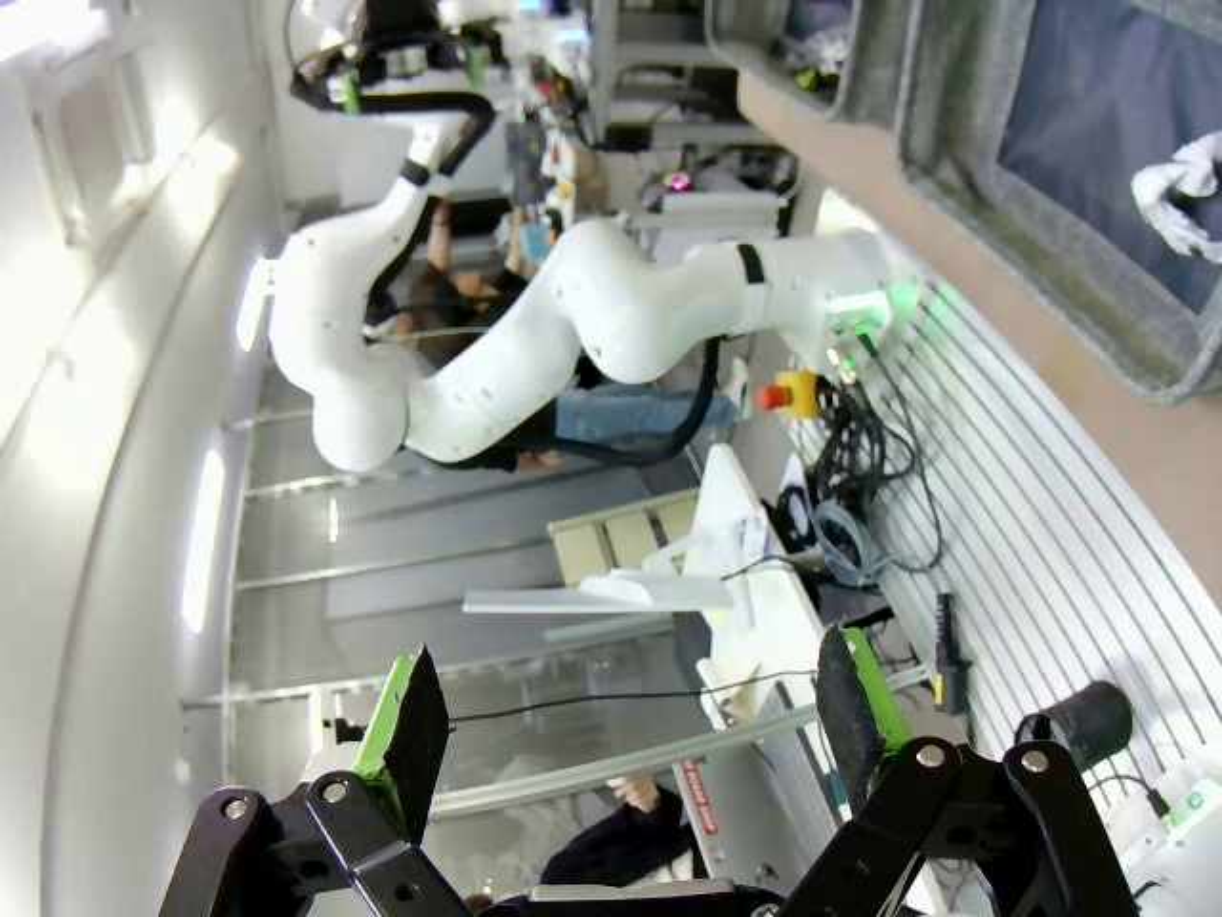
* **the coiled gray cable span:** 13.4 cm
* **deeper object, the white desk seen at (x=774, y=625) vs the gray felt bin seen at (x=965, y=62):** the white desk
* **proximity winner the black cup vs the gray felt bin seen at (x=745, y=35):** the black cup
